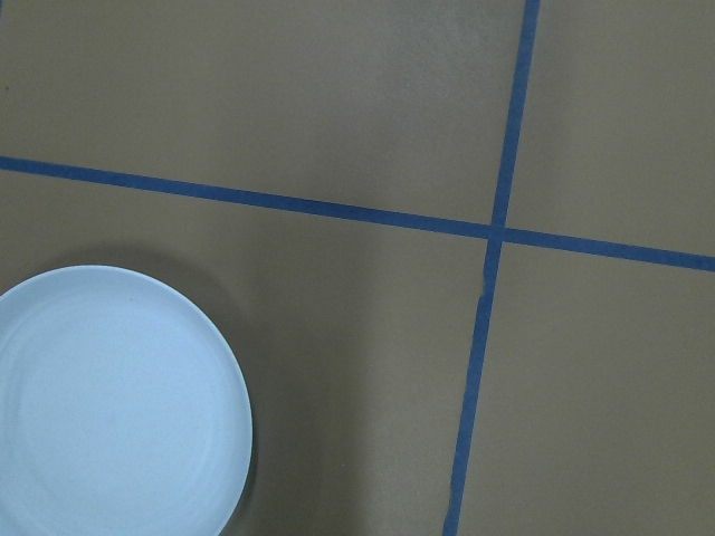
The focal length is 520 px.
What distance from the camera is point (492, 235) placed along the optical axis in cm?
37.0

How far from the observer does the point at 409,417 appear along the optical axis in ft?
1.23

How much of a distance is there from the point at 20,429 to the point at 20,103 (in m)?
0.25

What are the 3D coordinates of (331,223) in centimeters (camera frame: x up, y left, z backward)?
(3.1, 2.0, -37.9)

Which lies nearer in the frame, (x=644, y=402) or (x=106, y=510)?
(x=644, y=402)

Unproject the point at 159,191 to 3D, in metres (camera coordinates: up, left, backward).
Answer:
(0.056, 0.150, -0.389)

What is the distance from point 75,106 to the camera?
395 millimetres

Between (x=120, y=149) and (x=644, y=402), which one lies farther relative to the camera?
(x=120, y=149)

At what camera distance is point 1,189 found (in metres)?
0.40

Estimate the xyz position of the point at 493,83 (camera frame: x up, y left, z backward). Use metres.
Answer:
(0.132, -0.096, -0.371)

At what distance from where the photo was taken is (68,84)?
396mm

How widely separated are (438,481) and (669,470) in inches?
6.33

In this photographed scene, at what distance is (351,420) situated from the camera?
37.7cm

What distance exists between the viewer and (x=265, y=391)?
15.06 inches

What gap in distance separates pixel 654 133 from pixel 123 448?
0.45 m

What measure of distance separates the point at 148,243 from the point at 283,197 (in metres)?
0.11

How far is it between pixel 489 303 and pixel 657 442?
15.1 cm

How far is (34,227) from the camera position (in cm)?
39.8

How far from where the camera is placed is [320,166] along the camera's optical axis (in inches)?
14.96

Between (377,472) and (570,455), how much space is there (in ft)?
0.45

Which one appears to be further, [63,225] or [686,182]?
[63,225]
